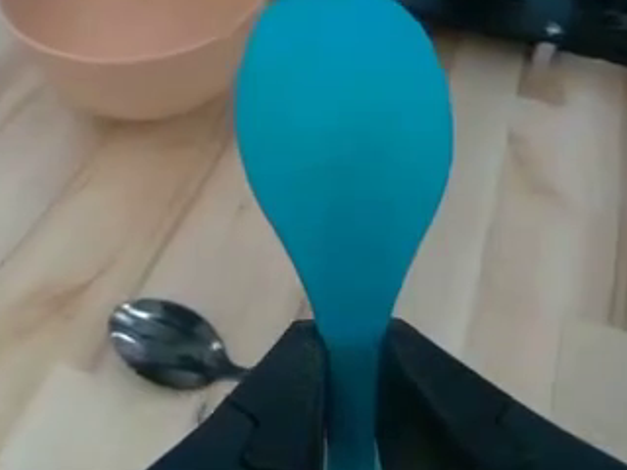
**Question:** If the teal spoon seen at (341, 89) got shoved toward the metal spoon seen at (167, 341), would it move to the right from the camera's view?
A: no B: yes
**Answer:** A: no

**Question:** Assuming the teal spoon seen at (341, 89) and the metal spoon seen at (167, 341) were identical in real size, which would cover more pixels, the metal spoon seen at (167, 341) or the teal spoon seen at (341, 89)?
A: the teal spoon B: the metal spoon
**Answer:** A: the teal spoon

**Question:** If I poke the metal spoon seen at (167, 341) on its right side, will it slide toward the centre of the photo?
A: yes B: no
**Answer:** B: no

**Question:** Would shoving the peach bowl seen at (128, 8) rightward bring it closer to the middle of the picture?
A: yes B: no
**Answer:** A: yes

